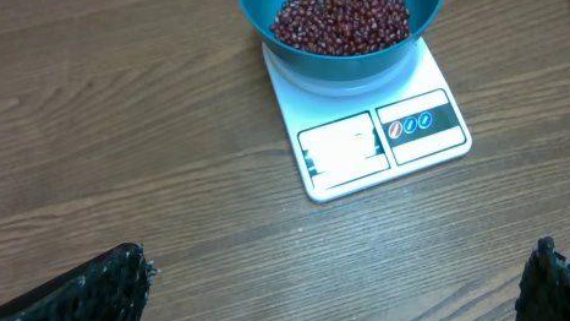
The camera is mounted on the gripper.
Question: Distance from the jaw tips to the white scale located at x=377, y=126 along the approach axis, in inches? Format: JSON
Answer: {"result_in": 9.7}

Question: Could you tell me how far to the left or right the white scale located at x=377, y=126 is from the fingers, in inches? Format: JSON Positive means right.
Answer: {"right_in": 1.2}

